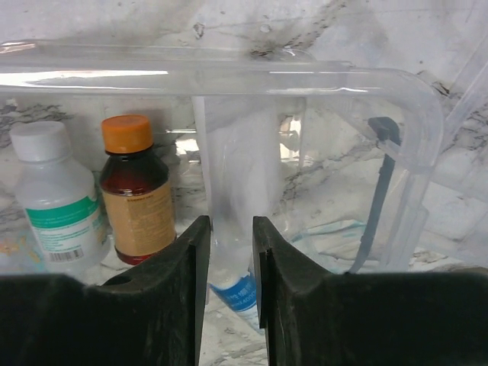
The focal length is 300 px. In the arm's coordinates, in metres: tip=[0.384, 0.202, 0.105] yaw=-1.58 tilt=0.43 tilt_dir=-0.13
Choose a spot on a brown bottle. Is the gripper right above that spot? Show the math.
Brown bottle: at (134, 179)
Going straight down, the gripper lands at: (227, 163)
Gap right in the picture ~ -0.058 m
Gap up in the picture ~ 0.004 m
Picture right, in the arm's axes = (cos(yaw), sin(yaw)) = (cos(-1.58), sin(-1.58)) = (-0.009, -1.000)
Picture up, in the arm's axes = (-sin(yaw), cos(yaw)) = (1.000, -0.009)
Move = gap right * picture right + gap up * picture up = -0.058 * (-0.009, -1.000) + 0.004 * (1.000, -0.009) = (0.005, 0.058) m
Target = tip + move = (0.384, 0.202) + (0.005, 0.058) = (0.389, 0.260) m
Length of the move = sqrt(0.005**2 + 0.058**2) = 0.058 m
Lined up (within 0.02 m)? 0.058 >= 0.02, so no
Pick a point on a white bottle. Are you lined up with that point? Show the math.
White bottle: at (55, 188)
Going straight down, the gripper lands at: (227, 163)
Gap right in the picture ~ -0.105 m
Gap up in the picture ~ 0.000 m
Picture right, in the arm's axes = (cos(yaw), sin(yaw)) = (cos(-1.58), sin(-1.58)) = (-0.009, -1.000)
Picture up, in the arm's axes = (-sin(yaw), cos(yaw)) = (1.000, -0.009)
Move = gap right * picture right + gap up * picture up = -0.105 * (-0.009, -1.000) + 0.000 * (1.000, -0.009) = (0.001, 0.105) m
Target = tip + move = (0.384, 0.202) + (0.001, 0.105) = (0.385, 0.307) m
Length of the move = sqrt(0.001**2 + 0.105**2) = 0.105 m
Lined up (within 0.02 m)? 0.105 >= 0.02, so no
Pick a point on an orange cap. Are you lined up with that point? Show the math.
Orange cap: at (127, 133)
Going straight down, the gripper lands at: (227, 163)
Gap right in the picture ~ -0.058 m
Gap up in the picture ~ 0.031 m
Picture right, in the arm's axes = (cos(yaw), sin(yaw)) = (cos(-1.58), sin(-1.58)) = (-0.009, -1.000)
Picture up, in the arm's axes = (-sin(yaw), cos(yaw)) = (1.000, -0.009)
Move = gap right * picture right + gap up * picture up = -0.058 * (-0.009, -1.000) + 0.031 * (1.000, -0.009) = (0.032, 0.058) m
Target = tip + move = (0.384, 0.202) + (0.032, 0.058) = (0.416, 0.260) m
Length of the move = sqrt(0.032**2 + 0.058**2) = 0.066 m
Lined up (within 0.02 m)? 0.066 >= 0.02, so no
